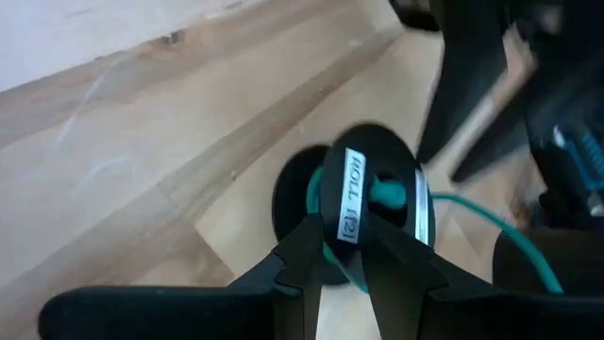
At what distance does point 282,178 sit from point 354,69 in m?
0.088

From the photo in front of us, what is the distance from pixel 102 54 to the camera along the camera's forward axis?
0.100 meters

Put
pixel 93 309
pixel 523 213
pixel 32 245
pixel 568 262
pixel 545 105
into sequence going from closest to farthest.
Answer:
pixel 93 309, pixel 32 245, pixel 545 105, pixel 568 262, pixel 523 213

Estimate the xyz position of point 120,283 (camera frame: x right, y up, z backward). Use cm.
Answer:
(-5.5, -3.3, -9.0)

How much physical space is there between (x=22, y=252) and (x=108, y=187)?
25 millimetres

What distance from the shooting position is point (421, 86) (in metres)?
0.221

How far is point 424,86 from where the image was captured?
0.224 meters

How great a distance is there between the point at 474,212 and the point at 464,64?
0.449 feet

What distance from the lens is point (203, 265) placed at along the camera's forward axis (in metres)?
0.106

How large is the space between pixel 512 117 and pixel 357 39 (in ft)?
0.344

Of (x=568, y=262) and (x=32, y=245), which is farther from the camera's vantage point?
(x=568, y=262)

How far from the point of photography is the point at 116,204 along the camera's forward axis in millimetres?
94

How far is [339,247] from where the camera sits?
0.325ft

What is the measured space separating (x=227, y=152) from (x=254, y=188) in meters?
0.018

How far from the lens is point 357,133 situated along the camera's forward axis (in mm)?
118

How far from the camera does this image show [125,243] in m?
0.093

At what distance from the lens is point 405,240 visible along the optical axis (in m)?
0.079

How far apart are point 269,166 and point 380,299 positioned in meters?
0.071

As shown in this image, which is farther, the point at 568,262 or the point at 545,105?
the point at 568,262

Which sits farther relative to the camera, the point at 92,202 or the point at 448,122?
the point at 448,122

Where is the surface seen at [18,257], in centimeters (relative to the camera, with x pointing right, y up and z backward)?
(-7.4, -2.2, -7.9)

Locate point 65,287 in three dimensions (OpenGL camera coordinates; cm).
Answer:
(-6.6, -3.1, -8.3)

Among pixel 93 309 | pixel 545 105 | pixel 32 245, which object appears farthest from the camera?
pixel 545 105
